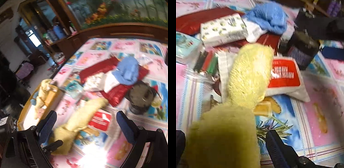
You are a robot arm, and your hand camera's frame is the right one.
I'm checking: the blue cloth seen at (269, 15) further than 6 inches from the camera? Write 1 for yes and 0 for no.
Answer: 1
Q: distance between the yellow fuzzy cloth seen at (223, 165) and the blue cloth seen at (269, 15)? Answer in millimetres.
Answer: around 263 millimetres
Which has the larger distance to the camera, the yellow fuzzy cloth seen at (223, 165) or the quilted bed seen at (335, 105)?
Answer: the quilted bed
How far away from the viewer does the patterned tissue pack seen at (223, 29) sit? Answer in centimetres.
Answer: around 20.8 centimetres
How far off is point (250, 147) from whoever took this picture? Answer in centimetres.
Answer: around 10.1 centimetres
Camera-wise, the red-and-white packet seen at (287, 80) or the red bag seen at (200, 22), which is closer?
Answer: the red-and-white packet
